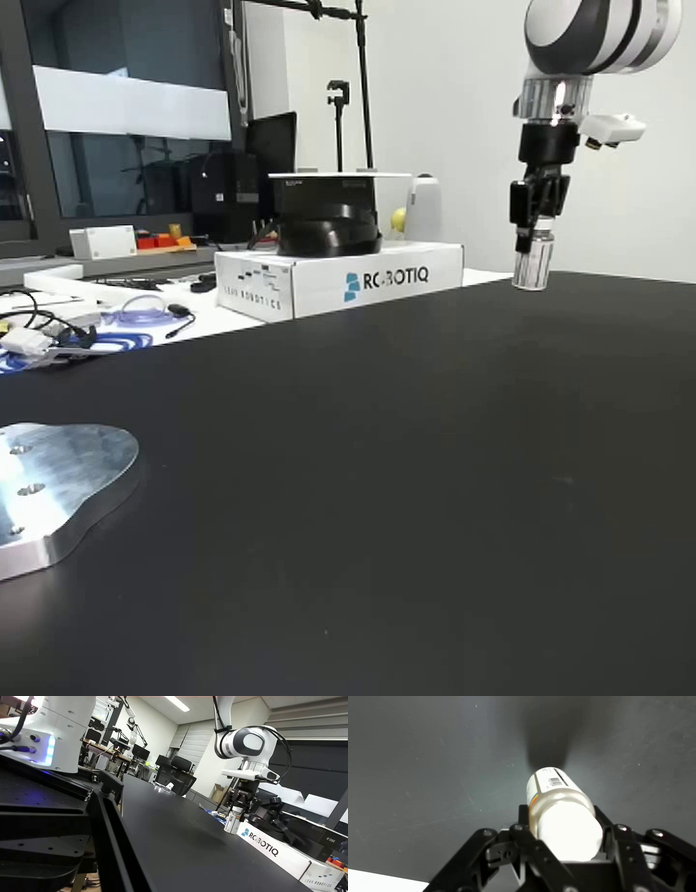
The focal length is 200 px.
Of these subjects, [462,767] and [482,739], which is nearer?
[482,739]

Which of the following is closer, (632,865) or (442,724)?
(632,865)

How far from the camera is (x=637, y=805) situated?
0.28 metres

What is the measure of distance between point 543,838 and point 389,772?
0.26 m

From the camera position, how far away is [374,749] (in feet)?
0.89

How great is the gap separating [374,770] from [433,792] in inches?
3.42

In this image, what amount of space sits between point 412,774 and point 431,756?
0.148ft

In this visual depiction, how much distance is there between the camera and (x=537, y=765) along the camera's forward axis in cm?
26.2

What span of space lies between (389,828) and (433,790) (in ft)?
0.40

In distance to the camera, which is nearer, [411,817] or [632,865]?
[632,865]

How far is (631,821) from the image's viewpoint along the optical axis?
0.959 ft

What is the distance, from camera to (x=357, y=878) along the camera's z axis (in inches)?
16.17

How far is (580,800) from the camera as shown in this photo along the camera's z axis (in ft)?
0.48

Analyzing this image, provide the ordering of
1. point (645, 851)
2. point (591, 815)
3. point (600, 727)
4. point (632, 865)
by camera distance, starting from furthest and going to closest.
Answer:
1. point (600, 727)
2. point (591, 815)
3. point (645, 851)
4. point (632, 865)

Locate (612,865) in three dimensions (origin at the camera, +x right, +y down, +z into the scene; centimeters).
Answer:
(4.2, 3.4, 9.4)

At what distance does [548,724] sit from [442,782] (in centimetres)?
16.8

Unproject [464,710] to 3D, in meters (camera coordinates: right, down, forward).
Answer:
(-0.070, -0.100, 0.237)

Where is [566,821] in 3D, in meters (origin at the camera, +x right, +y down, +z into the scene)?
(0.028, 0.018, 0.131)

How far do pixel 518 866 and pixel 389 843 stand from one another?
341mm

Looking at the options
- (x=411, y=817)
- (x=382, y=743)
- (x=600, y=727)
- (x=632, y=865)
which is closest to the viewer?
(x=632, y=865)

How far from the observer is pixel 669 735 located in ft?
0.77

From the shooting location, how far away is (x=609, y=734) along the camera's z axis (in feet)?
0.78

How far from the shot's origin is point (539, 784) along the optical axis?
169 millimetres
